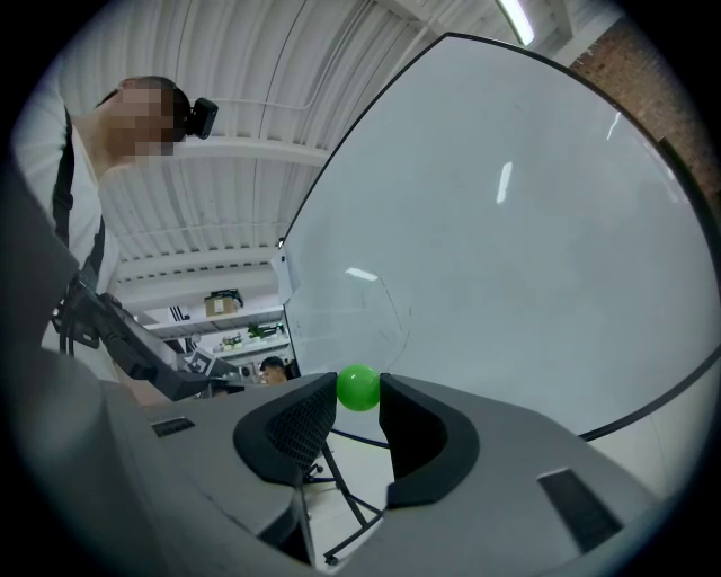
Q: What's the distance to the board seen at <507, 225> from the camera position? Give it in cm. Answer in JSON.
A: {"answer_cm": 20}
Q: What's the 3D distance the board seen at <507, 225> to the small green ball magnet seen at <357, 389>? Give it in cm. Answer in JSON.
A: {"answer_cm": 30}
Q: Please report the distance between the lens and the point at <237, 174>. Give it in cm. Answer in JSON.
A: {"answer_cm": 135}
